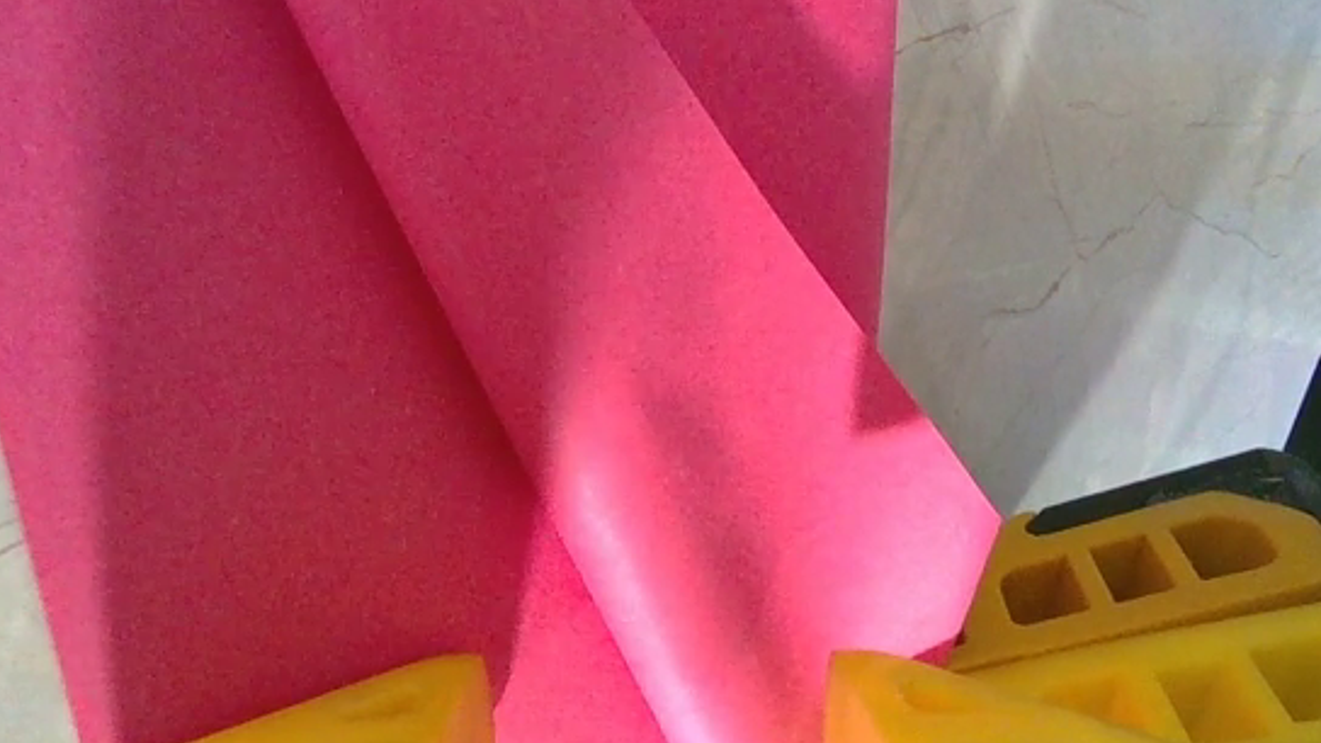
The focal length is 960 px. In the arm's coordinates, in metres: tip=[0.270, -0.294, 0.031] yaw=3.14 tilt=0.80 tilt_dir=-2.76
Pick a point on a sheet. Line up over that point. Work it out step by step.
Sheet: pixel (200, 316)
Spot straight below the gripper: (654, 703)
Error right in the image ≈ -0.035 m
Error up in the image ≈ 0.041 m
Image right, in the arm's axes = (cos(yaw), sin(yaw)) = (cos(3.14), sin(3.14)) = (-1.000, 0.002)
Image up, in the arm's axes = (-sin(yaw), cos(yaw)) = (-0.002, -1.000)
Move = error right × image right + error up × image up = -0.035 × (-1.000, 0.002) + 0.041 × (-0.002, -1.000) = (0.035, -0.041) m
New position = tip + move = (0.270, -0.294) + (0.035, -0.041) = (0.305, -0.335) m
Distance to move = √(0.035² + (-0.041)²) = 0.054 m
Lined up before moving (within 0.02 m)? 0.054 ≥ 0.02, so no
